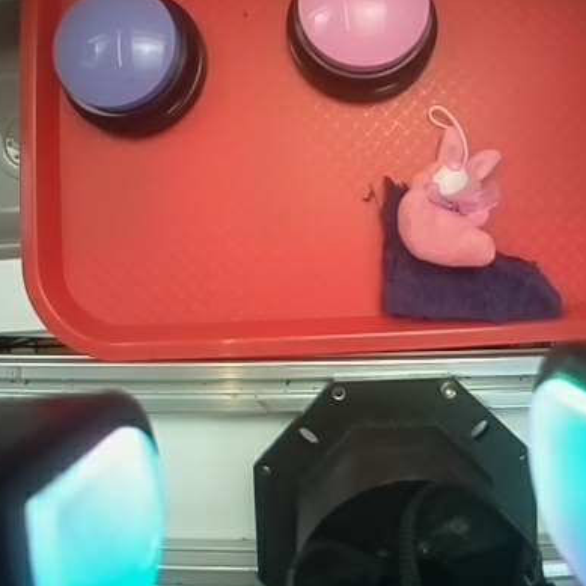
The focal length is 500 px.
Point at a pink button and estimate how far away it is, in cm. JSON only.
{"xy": [362, 17], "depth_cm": 26.4}
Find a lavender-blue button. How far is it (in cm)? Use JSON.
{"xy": [124, 56], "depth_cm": 26.1}
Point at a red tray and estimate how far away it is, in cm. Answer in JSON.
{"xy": [193, 237], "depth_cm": 29.0}
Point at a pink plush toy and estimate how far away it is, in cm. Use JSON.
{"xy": [448, 210], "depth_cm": 26.1}
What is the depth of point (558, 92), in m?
0.300
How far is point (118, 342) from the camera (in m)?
0.275
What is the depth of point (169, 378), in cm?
28.2
